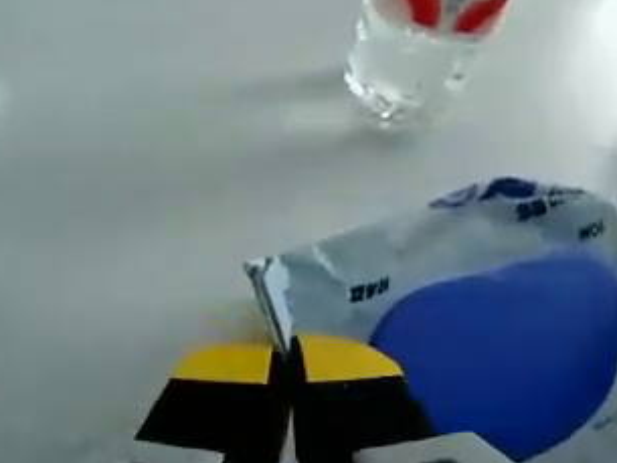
Relative to the camera, the spot at (49, 197) sits at a depth of 15 centimeters.
Weighing the spot at (134, 340) against the spot at (490, 217) for camera distance, the nearer is the spot at (134, 340).
The range from the camera to the spot at (454, 425) is 13 centimeters.
